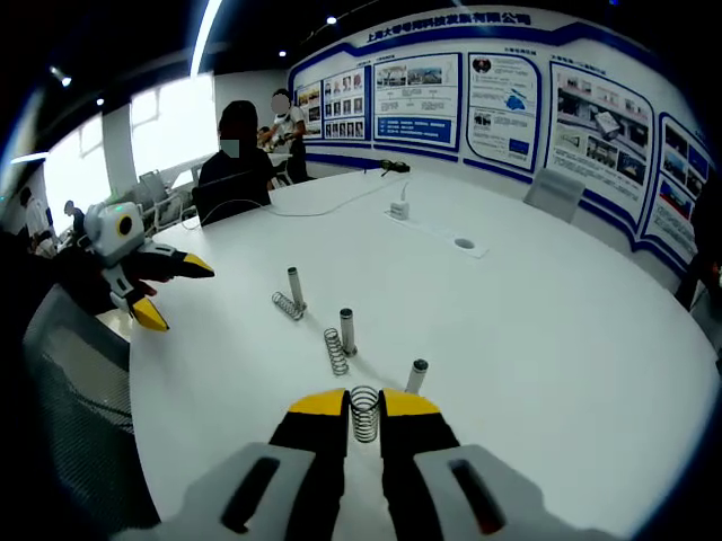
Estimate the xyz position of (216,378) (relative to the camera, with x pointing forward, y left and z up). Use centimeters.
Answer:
(20.0, 15.8, -10.6)

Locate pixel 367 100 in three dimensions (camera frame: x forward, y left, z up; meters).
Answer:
(2.411, -0.027, 2.256)

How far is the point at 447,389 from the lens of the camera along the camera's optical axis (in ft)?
0.658

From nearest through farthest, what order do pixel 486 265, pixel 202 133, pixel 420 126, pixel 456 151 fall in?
1. pixel 486 265
2. pixel 456 151
3. pixel 420 126
4. pixel 202 133

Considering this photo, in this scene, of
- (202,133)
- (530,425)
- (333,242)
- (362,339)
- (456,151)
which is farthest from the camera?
(202,133)

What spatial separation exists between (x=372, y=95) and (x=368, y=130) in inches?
19.59

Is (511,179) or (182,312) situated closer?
(182,312)

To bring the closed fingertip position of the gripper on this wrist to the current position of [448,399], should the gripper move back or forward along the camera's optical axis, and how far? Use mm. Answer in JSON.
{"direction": "forward", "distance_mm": 66}

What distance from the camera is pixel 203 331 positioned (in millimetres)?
252

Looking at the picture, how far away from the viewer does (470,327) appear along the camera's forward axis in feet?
0.869

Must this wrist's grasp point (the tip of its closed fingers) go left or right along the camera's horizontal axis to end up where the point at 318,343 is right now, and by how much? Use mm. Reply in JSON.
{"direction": "left", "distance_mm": 55}

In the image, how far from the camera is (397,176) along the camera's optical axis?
3.090 ft

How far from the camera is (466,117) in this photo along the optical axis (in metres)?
1.669

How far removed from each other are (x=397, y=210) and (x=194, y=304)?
1.442ft

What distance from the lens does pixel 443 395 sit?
0.196 meters

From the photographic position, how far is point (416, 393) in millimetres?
180

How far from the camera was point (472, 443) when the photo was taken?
0.152 metres

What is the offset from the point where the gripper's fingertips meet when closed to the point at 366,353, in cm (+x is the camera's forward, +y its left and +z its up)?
(11.4, 0.3, -1.6)

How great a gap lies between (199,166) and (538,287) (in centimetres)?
165.7

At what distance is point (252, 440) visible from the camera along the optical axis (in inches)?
6.06

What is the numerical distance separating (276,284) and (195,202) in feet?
1.430

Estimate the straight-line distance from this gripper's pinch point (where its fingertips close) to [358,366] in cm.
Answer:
10.4

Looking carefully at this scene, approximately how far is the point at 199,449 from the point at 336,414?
0.597 feet

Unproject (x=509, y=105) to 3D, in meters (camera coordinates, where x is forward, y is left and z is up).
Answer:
(1.297, -1.191, 1.431)

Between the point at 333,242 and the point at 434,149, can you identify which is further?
the point at 434,149

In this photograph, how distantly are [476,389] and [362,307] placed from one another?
0.167m

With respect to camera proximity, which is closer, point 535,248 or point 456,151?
point 535,248
